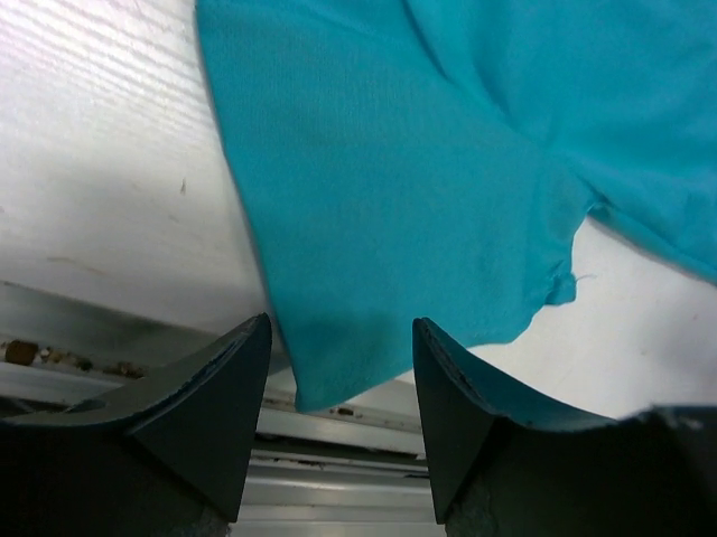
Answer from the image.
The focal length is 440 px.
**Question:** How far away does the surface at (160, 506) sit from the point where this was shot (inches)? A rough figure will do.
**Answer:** 3 in

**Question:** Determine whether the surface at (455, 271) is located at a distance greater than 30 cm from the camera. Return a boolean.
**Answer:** false

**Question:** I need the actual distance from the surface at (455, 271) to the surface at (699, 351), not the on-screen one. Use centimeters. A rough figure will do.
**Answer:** 25 cm

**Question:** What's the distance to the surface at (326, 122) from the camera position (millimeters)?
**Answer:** 144 mm

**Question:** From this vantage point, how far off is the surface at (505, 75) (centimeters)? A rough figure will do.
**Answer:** 17 cm

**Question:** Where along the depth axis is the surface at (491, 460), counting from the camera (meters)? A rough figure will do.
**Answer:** 0.06 m

